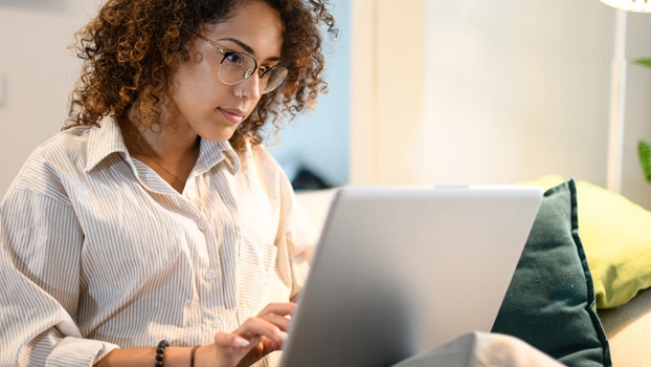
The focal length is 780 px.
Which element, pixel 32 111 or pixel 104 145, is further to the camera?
pixel 32 111

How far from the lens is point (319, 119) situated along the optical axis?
4.33 meters

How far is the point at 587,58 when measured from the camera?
2.54 m

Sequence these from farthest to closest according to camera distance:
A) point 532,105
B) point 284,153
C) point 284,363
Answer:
point 284,153 > point 532,105 > point 284,363

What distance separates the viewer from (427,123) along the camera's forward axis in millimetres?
2173

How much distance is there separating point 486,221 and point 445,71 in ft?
4.33

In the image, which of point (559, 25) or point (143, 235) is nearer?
point (143, 235)

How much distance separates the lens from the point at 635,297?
1449 millimetres

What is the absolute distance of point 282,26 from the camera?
1.28 m

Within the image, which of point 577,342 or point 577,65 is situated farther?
point 577,65

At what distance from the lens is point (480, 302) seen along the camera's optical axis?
106 centimetres

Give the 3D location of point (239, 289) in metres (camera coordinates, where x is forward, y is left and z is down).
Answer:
(1.20, 0.13, 0.16)

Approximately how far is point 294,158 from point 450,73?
84.5 inches

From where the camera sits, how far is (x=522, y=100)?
2.42 m

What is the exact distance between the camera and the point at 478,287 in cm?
103

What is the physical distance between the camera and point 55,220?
106 cm

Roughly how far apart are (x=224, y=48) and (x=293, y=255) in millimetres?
390

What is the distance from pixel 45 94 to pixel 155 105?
1530 millimetres

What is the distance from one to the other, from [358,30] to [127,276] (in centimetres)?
136

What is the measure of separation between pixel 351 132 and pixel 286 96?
89 cm

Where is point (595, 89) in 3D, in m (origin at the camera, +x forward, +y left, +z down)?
(2.58, -0.89, -0.31)

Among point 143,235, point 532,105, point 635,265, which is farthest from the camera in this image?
point 532,105

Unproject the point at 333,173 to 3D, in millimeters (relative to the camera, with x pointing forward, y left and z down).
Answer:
(4406, -45, -56)
